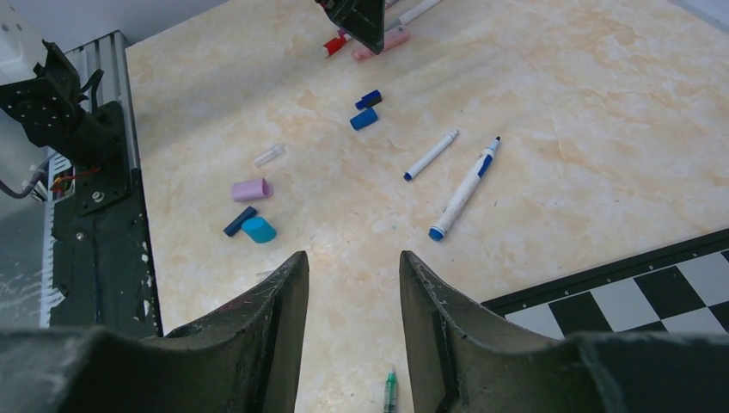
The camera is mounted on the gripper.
Q: how far do I still have to push forward to be even with the pink cap at (251, 189)
[cm] Roughly is fine.
A: 21
Q: Robot, how far are your fingertips from the white pen at (446, 141)? [cm] Roughly is fine.
A: 30
Q: Determine whether the teal pen at (390, 385) is within 9 centimeters of the end-effector fingertips. (Y/N)
A: N
Q: Exercise: find the lateral displacement from the fingertips to the pink cap at (251, 189). [cm] Roughly is fine.
A: left 12
